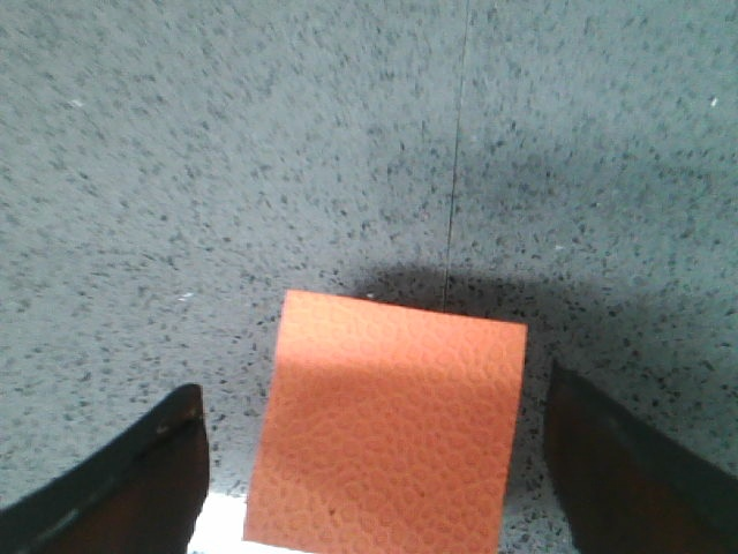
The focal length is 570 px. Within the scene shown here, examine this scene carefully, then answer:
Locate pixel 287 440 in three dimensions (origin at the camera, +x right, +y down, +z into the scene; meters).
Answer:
(-0.018, 0.041, 0.131)

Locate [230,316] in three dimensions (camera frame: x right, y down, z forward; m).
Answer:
(-0.049, 0.019, 0.207)

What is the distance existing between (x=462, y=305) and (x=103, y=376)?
132 millimetres

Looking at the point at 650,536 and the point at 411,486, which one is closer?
the point at 650,536

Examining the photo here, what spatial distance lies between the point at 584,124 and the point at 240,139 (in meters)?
0.129

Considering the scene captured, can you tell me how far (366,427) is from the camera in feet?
0.425

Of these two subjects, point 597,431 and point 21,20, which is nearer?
point 597,431

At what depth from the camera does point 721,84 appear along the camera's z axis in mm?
207

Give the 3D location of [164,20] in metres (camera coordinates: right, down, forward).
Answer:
(-0.083, -0.101, 0.237)

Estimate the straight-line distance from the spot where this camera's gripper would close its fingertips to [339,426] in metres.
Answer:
0.017

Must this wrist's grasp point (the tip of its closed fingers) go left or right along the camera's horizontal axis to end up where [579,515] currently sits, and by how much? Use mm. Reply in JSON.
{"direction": "right", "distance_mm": 34}

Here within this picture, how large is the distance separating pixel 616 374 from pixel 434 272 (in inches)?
2.71

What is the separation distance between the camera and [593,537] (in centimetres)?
9.5

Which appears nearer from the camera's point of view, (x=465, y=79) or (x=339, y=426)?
(x=339, y=426)

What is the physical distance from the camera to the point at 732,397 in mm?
185

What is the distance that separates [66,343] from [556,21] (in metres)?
0.221

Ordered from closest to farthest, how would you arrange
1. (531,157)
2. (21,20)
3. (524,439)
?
1. (524,439)
2. (531,157)
3. (21,20)

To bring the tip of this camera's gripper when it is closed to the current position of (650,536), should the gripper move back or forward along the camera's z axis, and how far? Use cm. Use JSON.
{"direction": "back", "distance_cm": 4.1}

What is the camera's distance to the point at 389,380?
5.19 inches

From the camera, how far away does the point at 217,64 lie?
0.754 feet

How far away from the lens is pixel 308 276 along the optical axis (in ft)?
0.680

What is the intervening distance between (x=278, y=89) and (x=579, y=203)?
0.122 meters

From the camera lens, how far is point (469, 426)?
12.8cm

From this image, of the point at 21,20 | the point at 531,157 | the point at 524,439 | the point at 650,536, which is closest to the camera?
the point at 650,536

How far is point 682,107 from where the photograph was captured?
207 millimetres

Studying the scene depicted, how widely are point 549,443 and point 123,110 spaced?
202mm

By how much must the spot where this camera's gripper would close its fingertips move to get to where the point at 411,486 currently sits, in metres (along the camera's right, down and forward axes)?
(0.007, 0.017, 0.010)
